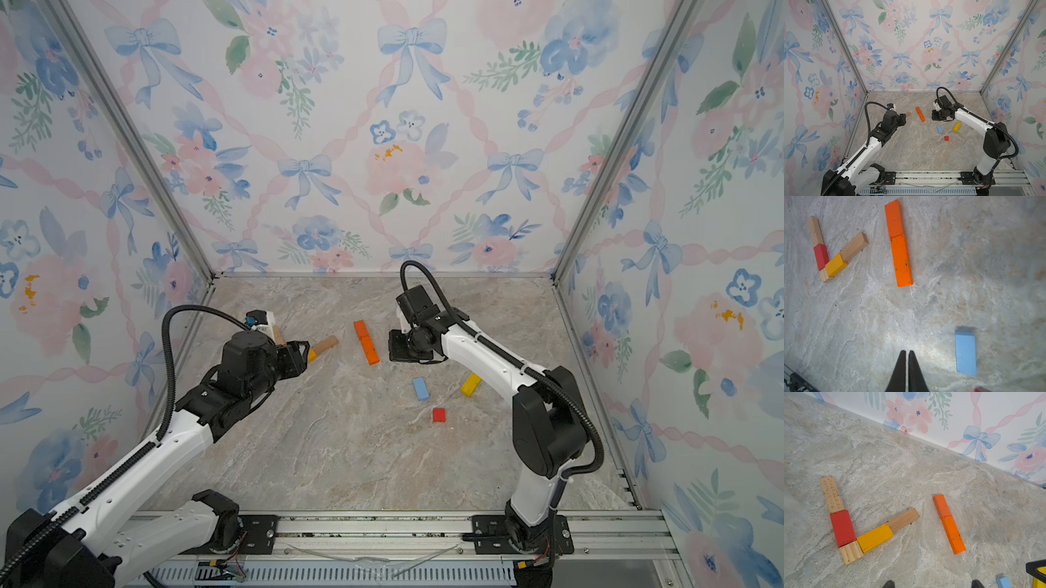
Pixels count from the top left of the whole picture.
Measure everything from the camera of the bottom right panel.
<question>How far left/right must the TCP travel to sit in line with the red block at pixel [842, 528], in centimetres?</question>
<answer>left: 16.3 cm</answer>
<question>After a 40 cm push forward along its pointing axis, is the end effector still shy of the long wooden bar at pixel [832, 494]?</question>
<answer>no</answer>
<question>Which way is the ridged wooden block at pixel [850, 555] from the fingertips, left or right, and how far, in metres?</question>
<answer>left: 0.142 m</answer>
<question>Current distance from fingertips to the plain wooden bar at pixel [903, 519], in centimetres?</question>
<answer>around 22.7 cm</answer>
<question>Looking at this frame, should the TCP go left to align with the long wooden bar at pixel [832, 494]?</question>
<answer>yes</answer>
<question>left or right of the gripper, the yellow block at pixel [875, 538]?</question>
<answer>left</answer>
